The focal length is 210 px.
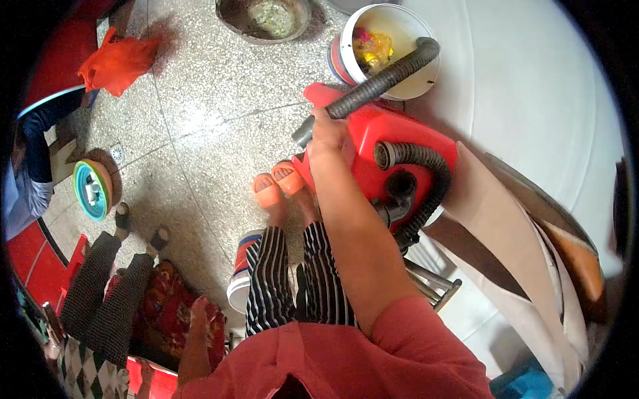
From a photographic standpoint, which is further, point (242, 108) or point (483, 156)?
point (242, 108)

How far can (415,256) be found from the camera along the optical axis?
1049mm

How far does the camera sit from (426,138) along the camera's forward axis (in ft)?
1.215

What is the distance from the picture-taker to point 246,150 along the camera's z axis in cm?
77.4

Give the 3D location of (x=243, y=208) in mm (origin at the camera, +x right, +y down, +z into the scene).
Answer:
(-353, -2, 921)

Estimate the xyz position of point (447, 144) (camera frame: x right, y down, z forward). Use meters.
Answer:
(0.305, -0.152, 0.398)

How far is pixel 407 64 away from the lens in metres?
0.313

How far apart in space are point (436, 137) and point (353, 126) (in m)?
0.192

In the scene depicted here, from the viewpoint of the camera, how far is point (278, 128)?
0.751 metres

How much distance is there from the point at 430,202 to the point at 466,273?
0.218 metres

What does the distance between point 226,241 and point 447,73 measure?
1.223 metres

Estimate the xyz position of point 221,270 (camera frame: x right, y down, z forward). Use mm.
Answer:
(-607, 384, 1134)

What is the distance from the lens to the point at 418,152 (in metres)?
0.348

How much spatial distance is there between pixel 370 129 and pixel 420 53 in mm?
224

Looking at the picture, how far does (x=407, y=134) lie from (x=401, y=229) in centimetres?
21.8

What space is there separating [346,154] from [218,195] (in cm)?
68.5

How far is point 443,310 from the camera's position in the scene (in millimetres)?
661

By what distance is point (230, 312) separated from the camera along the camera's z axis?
1.335m

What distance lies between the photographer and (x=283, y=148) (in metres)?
0.806
